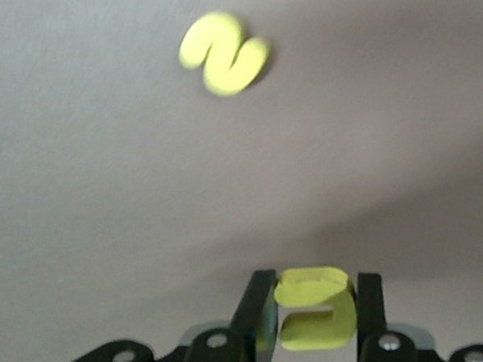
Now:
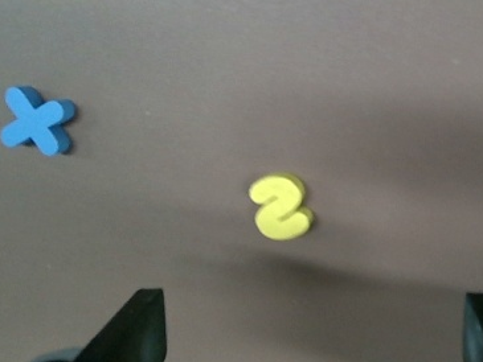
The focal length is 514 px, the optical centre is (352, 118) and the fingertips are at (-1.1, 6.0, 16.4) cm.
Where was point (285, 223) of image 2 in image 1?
[238, 65]
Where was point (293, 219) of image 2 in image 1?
[244, 56]
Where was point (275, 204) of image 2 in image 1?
[215, 50]
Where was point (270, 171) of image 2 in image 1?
[192, 19]
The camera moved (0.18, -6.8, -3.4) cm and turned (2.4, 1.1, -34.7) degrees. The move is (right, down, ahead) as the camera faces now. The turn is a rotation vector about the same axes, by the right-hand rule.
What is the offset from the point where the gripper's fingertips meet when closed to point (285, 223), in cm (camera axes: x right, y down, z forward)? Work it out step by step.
In image 1: (238, 65)
Lens distortion: small
With the camera's turn undone = (238, 65) rotated by (-2.4, -1.1, 34.7) degrees = (273, 27)
Disparity in y = 27 - 223 = -196 px
Pixels from centre = 27 - 118 = -91 px
Depth = (focal length * move down - pixels from centre * move ahead) / disparity = (514 * (-6.8) - (-91) * (-3.4)) / (-196) = (-3495.2 - 309.4) / (-196) = -3804.6 / (-196) = 19.4 cm
Right of the camera = (x - centre x) * depth / focal length = (285 - 352) * 19.4 / 514 = -2.5 cm
Down from the camera = (y - centre y) * depth / focal length = (223 - 118) * 19.4 / 514 = 4.0 cm
Offset = (right, down, depth) - fingertips = (-2.5, 4.0, 19.4) - (-1.1, 6.0, 16.4) = (-1.4, -2.0, 3.0) cm
Between the fingers? no
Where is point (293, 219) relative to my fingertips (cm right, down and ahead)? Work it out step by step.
In image 1: (244, 56)
Lens distortion: small
With the camera's turn undone = (244, 56) rotated by (-2.4, -1.1, 34.7) degrees = (283, 23)
Disparity in y = 23 - 219 = -196 px
Pixels from centre = 23 - 118 = -95 px
Depth = (focal length * move down - pixels from centre * move ahead) / disparity = (514 * (-6.8) - (-95) * (-3.4)) / (-196) = (-3495.2 - 323) / (-196) = -3818.2 / (-196) = 19.5 cm
Right of the camera = (x - centre x) * depth / focal length = (293 - 352) * 19.5 / 514 = -2.2 cm
Down from the camera = (y - centre y) * depth / focal length = (219 - 118) * 19.5 / 514 = 3.8 cm
Offset = (right, down, depth) - fingertips = (-2.2, 3.8, 19.5) - (-1.1, 6.0, 16.4) = (-1.1, -2.2, 3.1) cm
Between the fingers? no
